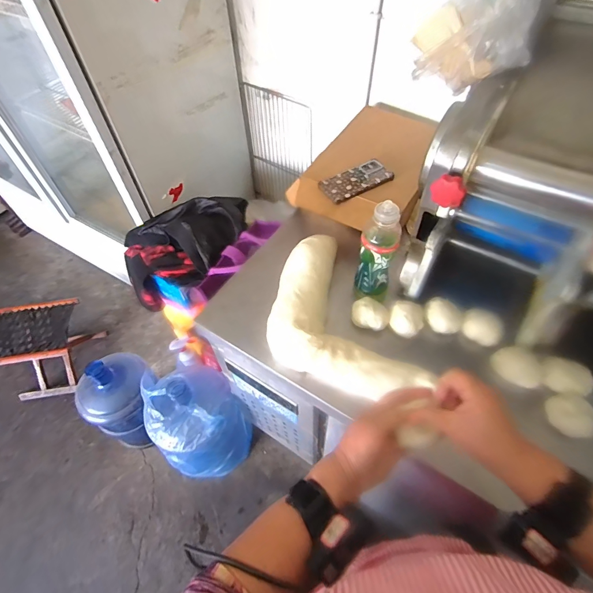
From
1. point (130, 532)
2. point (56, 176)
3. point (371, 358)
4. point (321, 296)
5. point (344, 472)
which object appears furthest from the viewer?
point (56, 176)

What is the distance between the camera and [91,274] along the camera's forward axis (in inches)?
73.21

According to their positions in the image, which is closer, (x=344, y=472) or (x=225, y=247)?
(x=344, y=472)

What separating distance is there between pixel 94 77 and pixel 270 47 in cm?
54.2

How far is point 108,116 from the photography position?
94.1cm

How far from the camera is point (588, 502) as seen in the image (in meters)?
0.36

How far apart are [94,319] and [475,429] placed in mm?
1830

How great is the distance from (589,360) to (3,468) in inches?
73.10

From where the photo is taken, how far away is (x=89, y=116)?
901 mm

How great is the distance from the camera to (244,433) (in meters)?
1.29

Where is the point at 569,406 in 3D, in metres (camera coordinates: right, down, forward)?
(0.434, 0.175, 0.589)

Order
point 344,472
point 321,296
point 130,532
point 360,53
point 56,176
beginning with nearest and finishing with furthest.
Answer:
point 344,472 < point 321,296 < point 360,53 < point 130,532 < point 56,176

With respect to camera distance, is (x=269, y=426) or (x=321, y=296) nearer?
(x=321, y=296)

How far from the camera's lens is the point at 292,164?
1.40 meters

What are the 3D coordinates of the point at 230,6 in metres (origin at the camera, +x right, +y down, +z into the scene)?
(-0.197, -0.864, 1.104)

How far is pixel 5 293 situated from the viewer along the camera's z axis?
1.77m

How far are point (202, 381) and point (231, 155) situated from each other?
0.83m

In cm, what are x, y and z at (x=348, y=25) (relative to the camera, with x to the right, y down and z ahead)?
(13.8, -71.6, 97.8)

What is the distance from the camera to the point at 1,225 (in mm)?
2097

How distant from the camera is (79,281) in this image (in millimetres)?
1871

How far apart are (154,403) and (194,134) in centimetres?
84.8

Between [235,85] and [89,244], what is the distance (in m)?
1.12

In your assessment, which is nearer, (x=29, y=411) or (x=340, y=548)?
(x=340, y=548)
